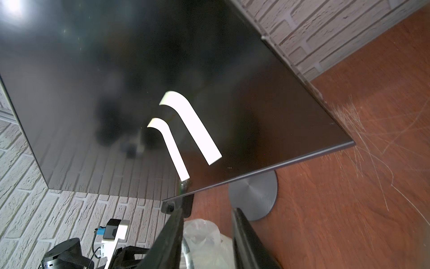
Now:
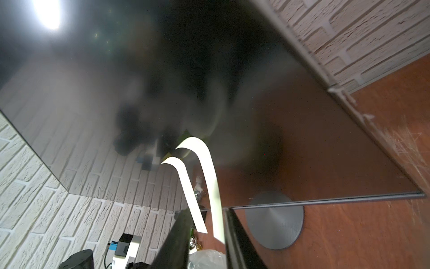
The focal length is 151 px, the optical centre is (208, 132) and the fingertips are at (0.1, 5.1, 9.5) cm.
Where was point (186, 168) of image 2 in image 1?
[171, 131]
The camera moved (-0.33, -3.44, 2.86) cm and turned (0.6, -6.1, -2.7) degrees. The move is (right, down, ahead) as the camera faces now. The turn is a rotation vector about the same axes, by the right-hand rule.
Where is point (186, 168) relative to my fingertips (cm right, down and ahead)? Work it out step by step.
Same point in image 1: (171, 131)
Lens distortion: small, but non-square pixels can throw off triangulation
Estimated depth: about 16.5 cm
Right of the camera: about -2.3 cm
Down from the camera: about 3.7 cm
Offset = (right, down, depth) - fingertips = (-2.3, 3.7, 16.5) - (0.1, 5.1, 9.5) = (-2.4, -1.4, 7.0) cm
If I closed now, would that point be between the fingertips? no
